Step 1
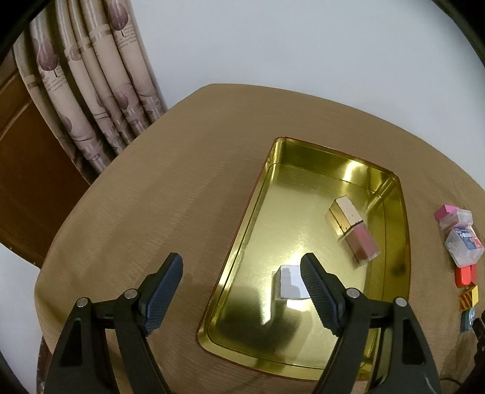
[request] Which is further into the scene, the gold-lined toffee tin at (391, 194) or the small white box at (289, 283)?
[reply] gold-lined toffee tin
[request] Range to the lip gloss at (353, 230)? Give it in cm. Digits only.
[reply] 17.0
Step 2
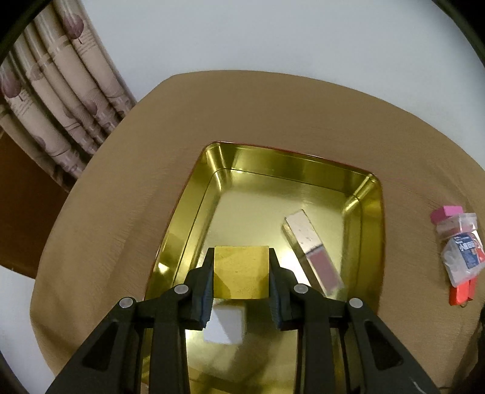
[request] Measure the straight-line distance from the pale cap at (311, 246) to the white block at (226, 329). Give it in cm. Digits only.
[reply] 9.7
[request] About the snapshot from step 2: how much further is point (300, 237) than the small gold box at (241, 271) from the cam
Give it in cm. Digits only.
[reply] 5.0
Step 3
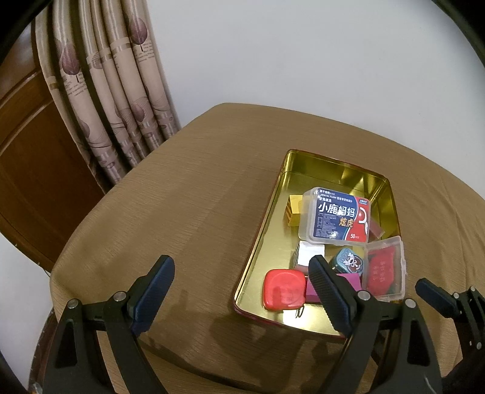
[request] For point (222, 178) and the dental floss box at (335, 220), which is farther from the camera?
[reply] point (222, 178)
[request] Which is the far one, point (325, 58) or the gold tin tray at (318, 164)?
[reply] point (325, 58)
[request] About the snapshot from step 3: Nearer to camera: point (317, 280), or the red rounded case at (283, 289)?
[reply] point (317, 280)
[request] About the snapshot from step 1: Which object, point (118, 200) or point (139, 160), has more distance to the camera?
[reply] point (139, 160)
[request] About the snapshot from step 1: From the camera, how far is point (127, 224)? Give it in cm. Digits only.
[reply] 21.6
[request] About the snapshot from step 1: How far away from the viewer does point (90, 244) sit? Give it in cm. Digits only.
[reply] 20.1
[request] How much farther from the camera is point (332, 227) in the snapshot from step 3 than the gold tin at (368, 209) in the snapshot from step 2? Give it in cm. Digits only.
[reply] 3.0
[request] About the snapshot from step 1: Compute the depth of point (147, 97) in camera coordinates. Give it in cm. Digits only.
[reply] 58.0
